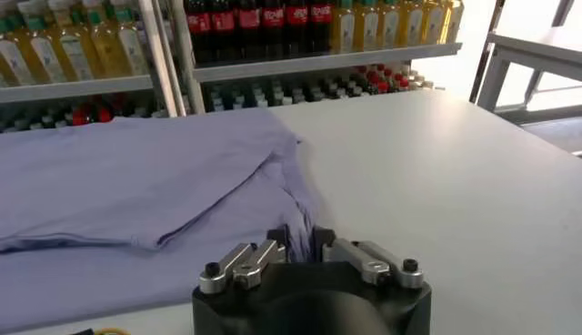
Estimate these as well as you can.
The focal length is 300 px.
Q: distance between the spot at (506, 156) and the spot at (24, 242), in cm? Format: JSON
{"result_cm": 44.3}
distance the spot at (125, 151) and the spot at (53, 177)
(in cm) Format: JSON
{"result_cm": 7.2}
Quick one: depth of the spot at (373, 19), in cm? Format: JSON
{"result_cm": 91.0}
